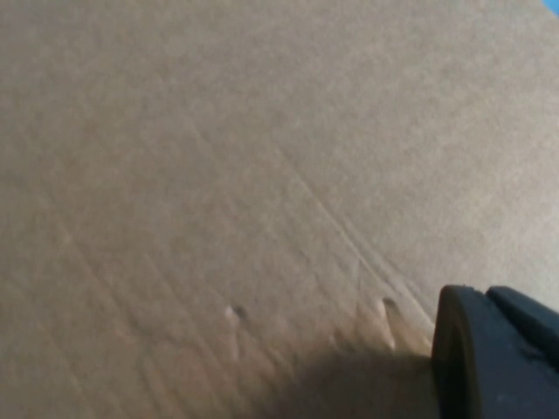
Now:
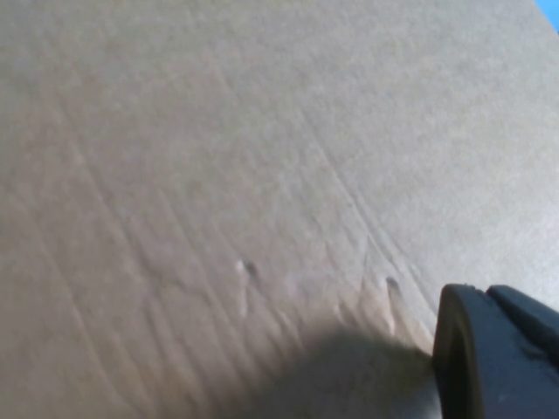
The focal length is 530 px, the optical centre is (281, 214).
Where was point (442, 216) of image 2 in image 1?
[438, 227]
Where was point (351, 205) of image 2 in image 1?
[339, 232]
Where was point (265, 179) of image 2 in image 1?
[247, 223]
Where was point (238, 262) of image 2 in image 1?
[227, 308]
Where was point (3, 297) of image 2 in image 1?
[7, 376]
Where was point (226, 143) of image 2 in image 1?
[206, 195]
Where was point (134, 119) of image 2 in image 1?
[115, 190]
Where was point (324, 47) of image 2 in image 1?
[298, 83]
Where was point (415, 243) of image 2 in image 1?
[410, 258]
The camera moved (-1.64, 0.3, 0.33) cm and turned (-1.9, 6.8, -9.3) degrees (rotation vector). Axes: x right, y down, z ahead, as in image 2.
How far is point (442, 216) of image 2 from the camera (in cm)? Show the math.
Same point in image 1: (438, 227)
Lens distortion: small
Without the rotation = (438, 227) rotated by (1.9, -6.8, 9.3) degrees = (369, 229)
Disparity in x = 369 − 442 = -73 px
Pixels from centre = 369 − 281 = 88 px
Depth = (focal length × move right − pixels from centre × move ahead) / disparity = (530 × (-1.64) − 88 × 0.33) / (-73) = (-869.2 − 29.04) / (-73) = -898.24 / (-73) = 12.3 cm
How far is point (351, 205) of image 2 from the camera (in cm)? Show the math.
Same point in image 1: (339, 232)
Lens distortion: small
Without the rotation = (339, 232) rotated by (1.9, -6.8, 9.3) degrees = (274, 218)
Disparity in x = 274 − 351 = -77 px
Pixels from centre = 274 − 281 = -7 px
Depth = (focal length × move right − pixels from centre × move ahead) / disparity = (530 × (-1.64) − (-7) × 0.33) / (-77) = (-869.2 − (-2.31)) / (-77) = -866.89 / (-77) = 11.3 cm
